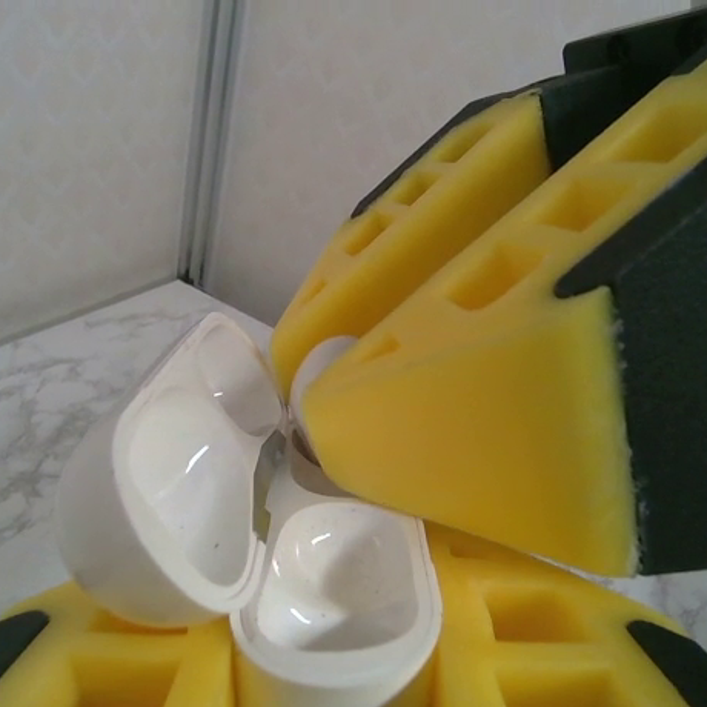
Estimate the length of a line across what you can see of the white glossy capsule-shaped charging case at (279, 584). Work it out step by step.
Actual size ≈ 3.6 cm
Edges: (116, 410), (389, 701)
Size in the image = sqrt((389 - 116)^2 + (701 - 410)^2) = 399 px
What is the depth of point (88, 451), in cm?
5.5
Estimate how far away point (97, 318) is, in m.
0.693
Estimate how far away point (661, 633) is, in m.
0.057
